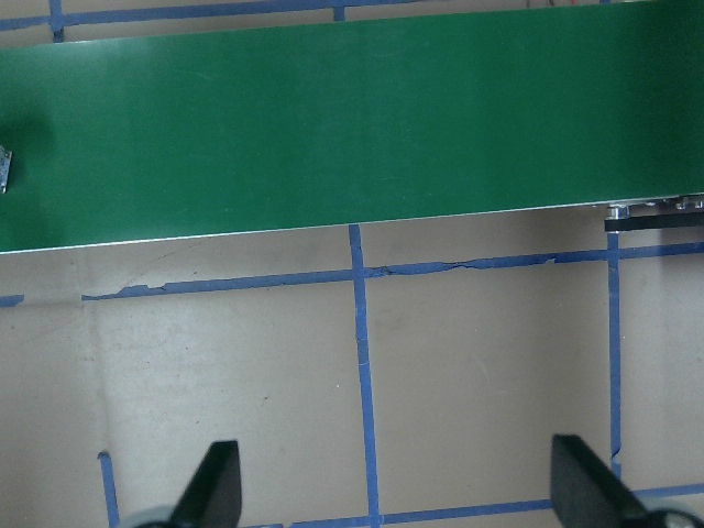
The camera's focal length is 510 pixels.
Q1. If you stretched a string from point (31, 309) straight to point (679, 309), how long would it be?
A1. roughly 23.6 inches

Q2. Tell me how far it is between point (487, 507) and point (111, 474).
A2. roughly 14.2 inches

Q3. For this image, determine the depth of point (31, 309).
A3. roughly 18.1 inches

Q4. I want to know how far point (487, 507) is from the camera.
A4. roughly 19.5 inches

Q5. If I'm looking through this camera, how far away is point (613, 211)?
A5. roughly 17.2 inches

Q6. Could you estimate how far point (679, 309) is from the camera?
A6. roughly 19.0 inches

